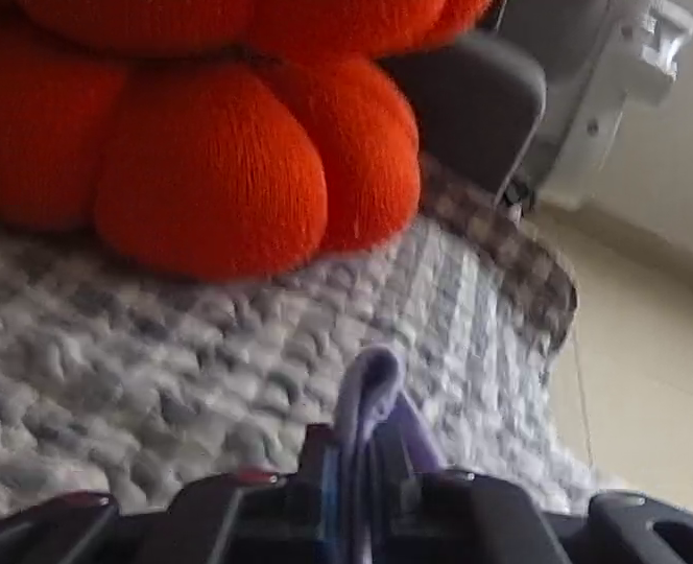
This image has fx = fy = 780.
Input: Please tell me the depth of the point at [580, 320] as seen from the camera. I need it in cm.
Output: approx. 163.5cm
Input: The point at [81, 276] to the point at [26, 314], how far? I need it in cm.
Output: approx. 4.9cm
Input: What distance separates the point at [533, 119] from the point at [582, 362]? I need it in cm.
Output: approx. 91.9cm
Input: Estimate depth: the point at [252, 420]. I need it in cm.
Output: approx. 32.9cm
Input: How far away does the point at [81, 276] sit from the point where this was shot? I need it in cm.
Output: approx. 37.7cm
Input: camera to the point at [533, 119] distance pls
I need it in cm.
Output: approx. 65.4cm
